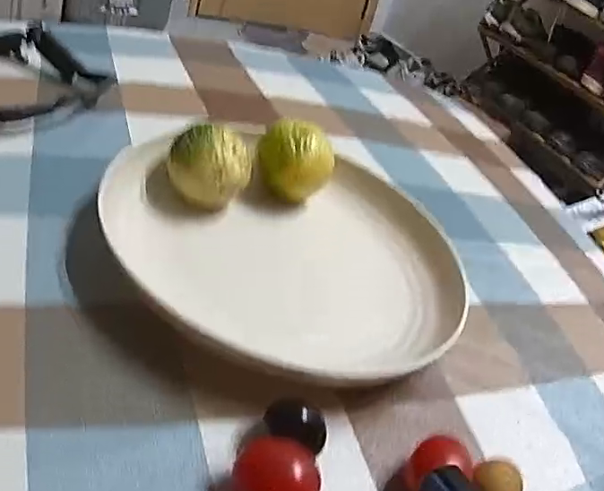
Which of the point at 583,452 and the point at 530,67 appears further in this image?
the point at 530,67

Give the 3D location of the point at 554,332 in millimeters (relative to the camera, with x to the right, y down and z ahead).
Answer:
(173, 53, 342)

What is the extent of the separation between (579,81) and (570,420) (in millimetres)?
1518

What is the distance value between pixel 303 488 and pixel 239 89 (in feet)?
1.269

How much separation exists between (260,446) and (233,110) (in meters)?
0.319

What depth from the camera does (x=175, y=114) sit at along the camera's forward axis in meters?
0.400

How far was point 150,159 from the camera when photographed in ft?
0.989

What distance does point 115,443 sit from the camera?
180 millimetres

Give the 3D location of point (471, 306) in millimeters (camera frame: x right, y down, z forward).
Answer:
(106, 35, 328)

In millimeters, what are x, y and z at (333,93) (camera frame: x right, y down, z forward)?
(36, -154, 548)

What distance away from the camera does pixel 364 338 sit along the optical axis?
0.878 feet

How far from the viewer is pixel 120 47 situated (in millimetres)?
489

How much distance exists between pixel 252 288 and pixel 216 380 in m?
0.059

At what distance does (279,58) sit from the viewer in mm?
586

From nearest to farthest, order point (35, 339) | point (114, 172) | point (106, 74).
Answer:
1. point (35, 339)
2. point (114, 172)
3. point (106, 74)

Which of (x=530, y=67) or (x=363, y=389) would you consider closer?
(x=363, y=389)

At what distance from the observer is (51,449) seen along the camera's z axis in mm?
168

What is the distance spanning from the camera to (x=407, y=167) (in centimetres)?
45.5

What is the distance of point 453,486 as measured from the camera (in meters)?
0.097

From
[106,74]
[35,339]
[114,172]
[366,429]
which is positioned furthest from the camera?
[106,74]

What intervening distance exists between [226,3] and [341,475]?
2411 millimetres

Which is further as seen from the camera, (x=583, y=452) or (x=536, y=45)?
(x=536, y=45)

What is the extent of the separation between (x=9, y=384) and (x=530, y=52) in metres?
1.804
